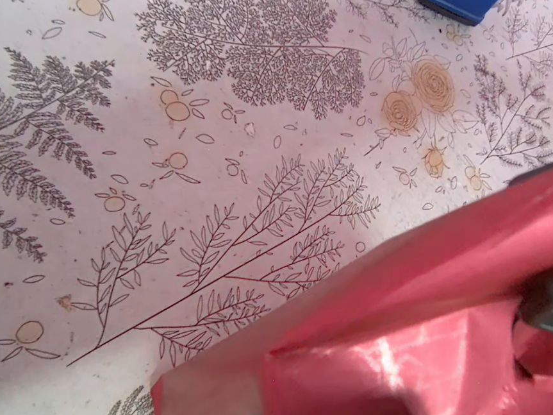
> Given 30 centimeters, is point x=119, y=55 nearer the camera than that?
yes
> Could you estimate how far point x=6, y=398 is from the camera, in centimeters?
approx. 18 centimeters
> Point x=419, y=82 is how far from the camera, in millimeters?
approx. 291 millimeters
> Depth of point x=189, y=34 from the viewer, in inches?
approx. 9 inches
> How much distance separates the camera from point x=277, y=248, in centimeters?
approx. 23 centimeters
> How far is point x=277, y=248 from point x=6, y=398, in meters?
approx. 0.12 meters
